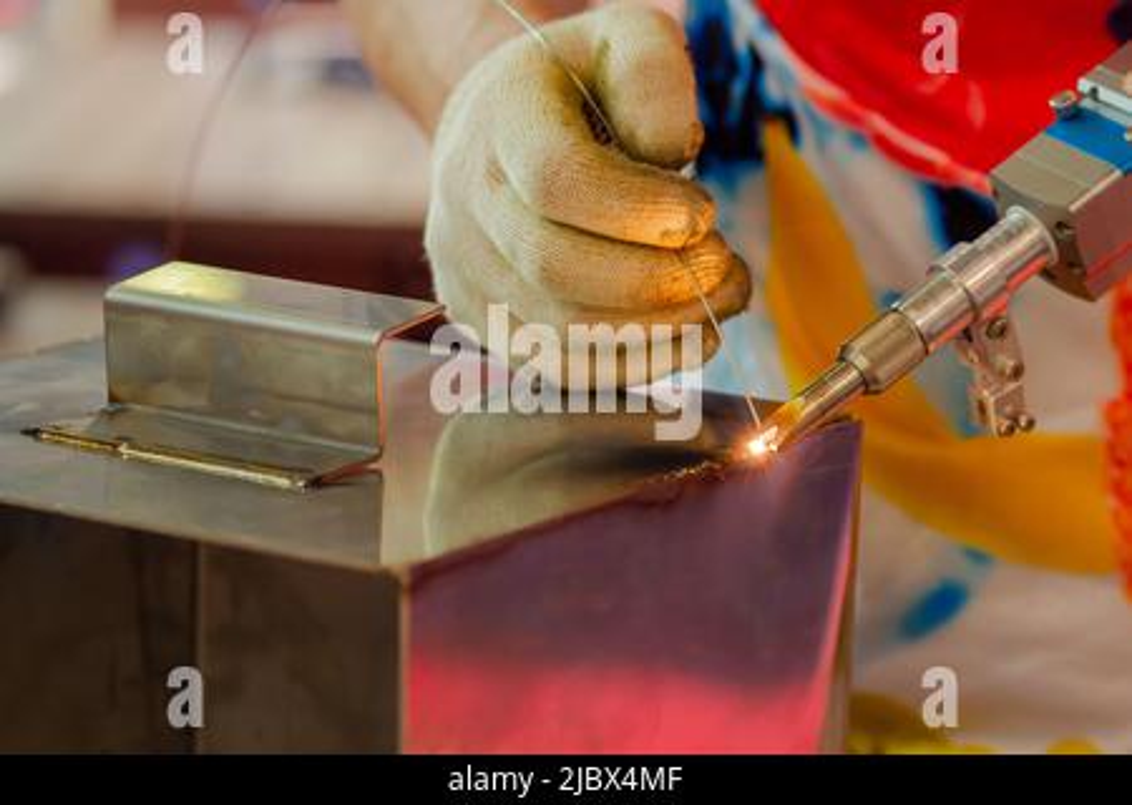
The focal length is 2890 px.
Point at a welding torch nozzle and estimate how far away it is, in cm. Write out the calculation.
Position in the image: (921, 323)
Edges: (765, 441), (1045, 227)
Span in the image = sqrt((1045 - 765)**2 + (441 - 227)**2) = 352 px
Real span ~ 10.5 cm
Depth = focal length * real span / span in the image = 2890 * 10.5 / 352 = 86.2 cm
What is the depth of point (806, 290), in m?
1.07
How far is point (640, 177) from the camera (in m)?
0.93
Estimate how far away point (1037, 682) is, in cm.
101.5
